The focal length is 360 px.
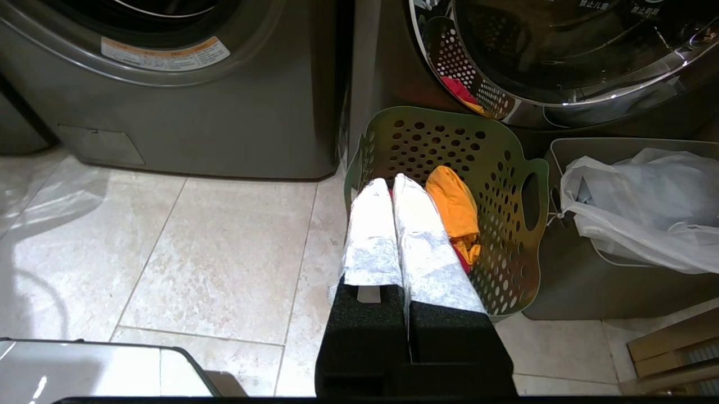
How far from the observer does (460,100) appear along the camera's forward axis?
25.46 inches

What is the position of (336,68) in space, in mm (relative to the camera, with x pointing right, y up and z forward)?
(-50, 262, 698)

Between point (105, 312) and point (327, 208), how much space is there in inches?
20.16

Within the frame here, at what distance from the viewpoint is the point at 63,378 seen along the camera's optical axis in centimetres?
44.3

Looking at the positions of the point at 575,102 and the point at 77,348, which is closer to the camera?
the point at 77,348

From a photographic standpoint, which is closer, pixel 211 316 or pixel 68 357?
pixel 68 357

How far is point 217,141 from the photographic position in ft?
2.631

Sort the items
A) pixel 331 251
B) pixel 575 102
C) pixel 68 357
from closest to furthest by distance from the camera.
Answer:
pixel 68 357, pixel 575 102, pixel 331 251

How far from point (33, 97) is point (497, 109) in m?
0.914

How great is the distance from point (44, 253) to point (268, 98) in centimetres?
60.9

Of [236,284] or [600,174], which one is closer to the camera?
[600,174]

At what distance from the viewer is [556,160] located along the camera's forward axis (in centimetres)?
63.4

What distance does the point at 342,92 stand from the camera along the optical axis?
2.471 feet

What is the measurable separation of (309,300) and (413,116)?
435 mm

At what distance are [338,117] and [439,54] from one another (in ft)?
0.949

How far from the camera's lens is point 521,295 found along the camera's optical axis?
52.9 cm

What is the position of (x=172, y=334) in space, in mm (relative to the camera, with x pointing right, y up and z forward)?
(-381, -260, 723)

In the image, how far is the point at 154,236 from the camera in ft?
2.719

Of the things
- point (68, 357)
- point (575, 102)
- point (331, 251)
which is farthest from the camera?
point (331, 251)

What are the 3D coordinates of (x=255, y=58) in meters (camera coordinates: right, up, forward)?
(-0.190, 0.259, 0.645)

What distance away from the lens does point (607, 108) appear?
0.620 meters

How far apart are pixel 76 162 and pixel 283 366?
743 millimetres

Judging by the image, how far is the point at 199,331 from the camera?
2.392ft
